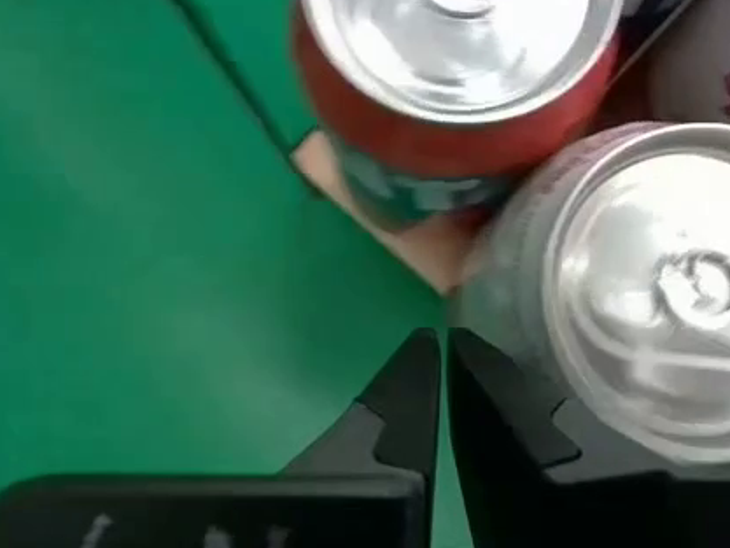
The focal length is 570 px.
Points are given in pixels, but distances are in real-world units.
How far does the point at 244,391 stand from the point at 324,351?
40 mm

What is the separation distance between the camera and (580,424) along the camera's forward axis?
0.219ft

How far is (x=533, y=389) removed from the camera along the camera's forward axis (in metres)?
0.076

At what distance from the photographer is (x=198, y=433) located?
259 millimetres

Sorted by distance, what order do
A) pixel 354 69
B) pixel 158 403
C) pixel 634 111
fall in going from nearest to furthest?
pixel 354 69 → pixel 634 111 → pixel 158 403

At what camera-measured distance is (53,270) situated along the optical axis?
0.269 m

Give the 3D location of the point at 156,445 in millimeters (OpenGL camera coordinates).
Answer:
(-92, -76, -260)

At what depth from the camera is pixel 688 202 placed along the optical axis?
0.093m

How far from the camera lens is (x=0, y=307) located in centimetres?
26.9

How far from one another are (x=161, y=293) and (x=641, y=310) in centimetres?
22.3

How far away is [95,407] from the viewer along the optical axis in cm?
26.3

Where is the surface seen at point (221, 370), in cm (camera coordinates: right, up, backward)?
(-6.4, -4.3, -26.1)

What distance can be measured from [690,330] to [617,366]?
0.042 ft

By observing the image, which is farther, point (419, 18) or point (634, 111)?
point (634, 111)

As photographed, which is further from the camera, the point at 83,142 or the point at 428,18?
the point at 83,142

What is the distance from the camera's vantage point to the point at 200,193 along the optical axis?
0.267 meters

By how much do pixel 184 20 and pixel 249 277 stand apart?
12.8 centimetres
